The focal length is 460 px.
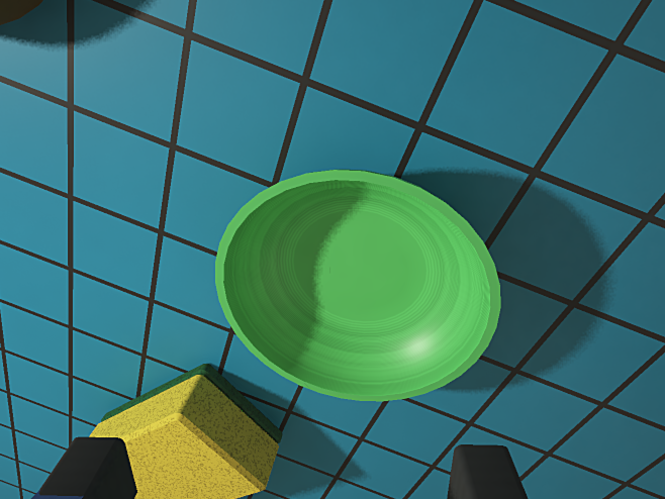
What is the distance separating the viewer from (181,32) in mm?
138

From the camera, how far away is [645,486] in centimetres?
20.4

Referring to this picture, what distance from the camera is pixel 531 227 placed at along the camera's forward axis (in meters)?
0.150

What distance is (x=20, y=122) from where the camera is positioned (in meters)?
0.165

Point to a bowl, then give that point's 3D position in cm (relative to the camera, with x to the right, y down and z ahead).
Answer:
(358, 285), at (1.0, 1.3, 17.0)

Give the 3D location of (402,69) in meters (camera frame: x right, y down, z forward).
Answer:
(0.020, -0.052, 0.132)

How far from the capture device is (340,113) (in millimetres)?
142

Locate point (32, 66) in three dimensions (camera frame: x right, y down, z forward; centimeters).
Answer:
(-10.0, -6.1, 15.2)

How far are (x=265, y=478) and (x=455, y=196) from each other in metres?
0.154

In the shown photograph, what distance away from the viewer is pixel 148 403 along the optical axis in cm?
22.1

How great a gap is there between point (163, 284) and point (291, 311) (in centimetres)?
5.9

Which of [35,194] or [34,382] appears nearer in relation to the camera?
[35,194]

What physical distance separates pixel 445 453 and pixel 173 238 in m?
0.159

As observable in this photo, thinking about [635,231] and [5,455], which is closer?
[635,231]

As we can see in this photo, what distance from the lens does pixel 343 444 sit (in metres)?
0.229

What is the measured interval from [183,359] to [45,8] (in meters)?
0.149

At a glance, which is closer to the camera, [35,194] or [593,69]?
[593,69]

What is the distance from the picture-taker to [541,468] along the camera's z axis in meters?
0.211

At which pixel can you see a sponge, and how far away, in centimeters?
[193, 443], 19.7 centimeters
